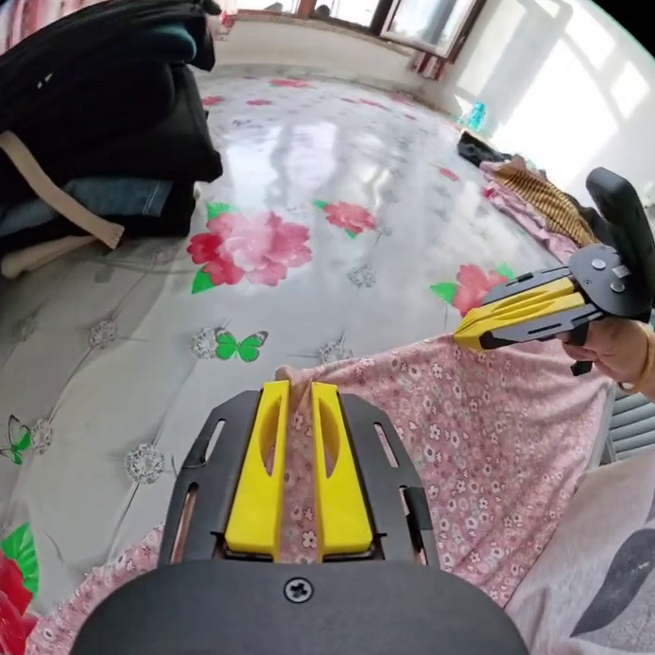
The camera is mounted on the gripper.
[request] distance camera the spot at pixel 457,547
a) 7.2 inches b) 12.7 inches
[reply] a
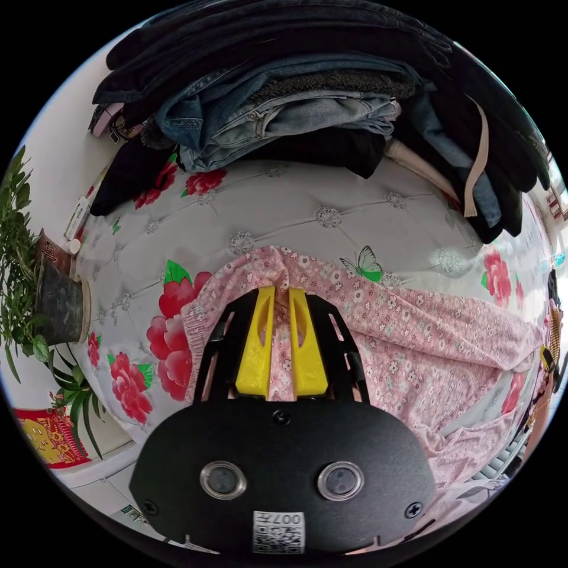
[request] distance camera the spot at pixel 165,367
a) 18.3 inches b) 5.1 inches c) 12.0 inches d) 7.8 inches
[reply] d
